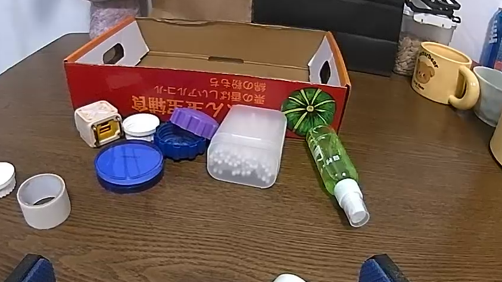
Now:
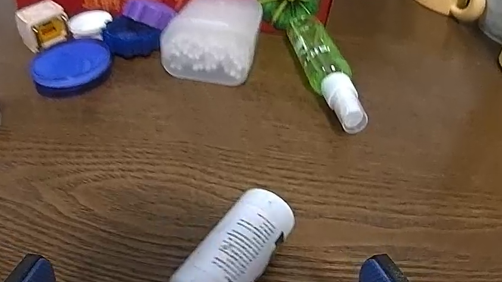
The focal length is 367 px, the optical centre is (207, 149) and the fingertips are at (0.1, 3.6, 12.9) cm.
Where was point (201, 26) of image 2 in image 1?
[239, 140]
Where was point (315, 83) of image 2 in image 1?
[329, 186]
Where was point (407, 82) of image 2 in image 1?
[406, 175]
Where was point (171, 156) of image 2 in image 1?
[218, 247]
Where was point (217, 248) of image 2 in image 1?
out of view
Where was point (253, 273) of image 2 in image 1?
out of view
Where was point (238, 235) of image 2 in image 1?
out of view
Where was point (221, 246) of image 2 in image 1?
out of view
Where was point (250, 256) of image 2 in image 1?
out of view
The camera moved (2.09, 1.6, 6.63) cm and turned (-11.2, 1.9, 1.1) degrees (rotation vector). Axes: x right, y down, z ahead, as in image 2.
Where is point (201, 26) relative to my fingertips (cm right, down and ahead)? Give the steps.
In image 1: (239, 140)
Lens distortion: too large to triangulate
Depth: about 24.7 cm
Right of the camera: about -0.4 cm
Down from the camera: about -8.6 cm
Offset = (right, down, depth) - fingertips = (-0.4, -8.6, 24.7) - (0.1, 3.6, 12.9) = (-0.5, -12.2, 11.8) cm
Is that point where the fingertips would close? no
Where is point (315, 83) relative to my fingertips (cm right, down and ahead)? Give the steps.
In image 1: (329, 186)
Lens distortion: too large to triangulate
Depth: about 24.7 cm
Right of the camera: about 7.6 cm
Down from the camera: about -4.6 cm
Offset = (right, down, depth) - fingertips = (7.6, -4.6, 24.7) - (0.1, 3.6, 12.9) = (7.5, -8.2, 11.8) cm
Is that point where the fingertips would close? no
